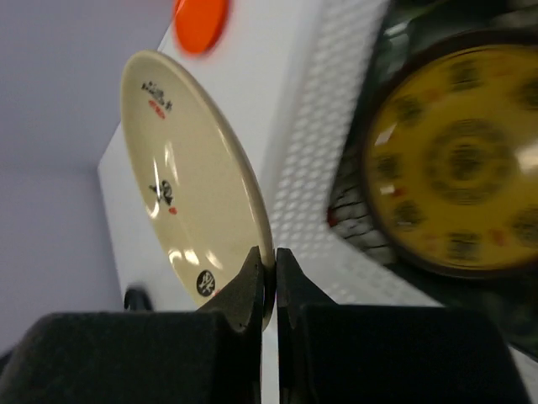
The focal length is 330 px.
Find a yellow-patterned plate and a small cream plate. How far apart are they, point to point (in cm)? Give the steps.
Yellow-patterned plate: at (449, 146), depth ≈ 20.9 cm
Small cream plate: at (189, 162), depth ≈ 18.1 cm
Difference across the image ≈ 15.9 cm
Depth difference = 20.9 - 18.1 = 2.8 cm
Total distance = √(difference across the image² + depth difference²) = √(15.9² + 2.8²) = 16.1 cm
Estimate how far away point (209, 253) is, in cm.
19.1
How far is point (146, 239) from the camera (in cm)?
73.2
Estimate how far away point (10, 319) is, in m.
0.751
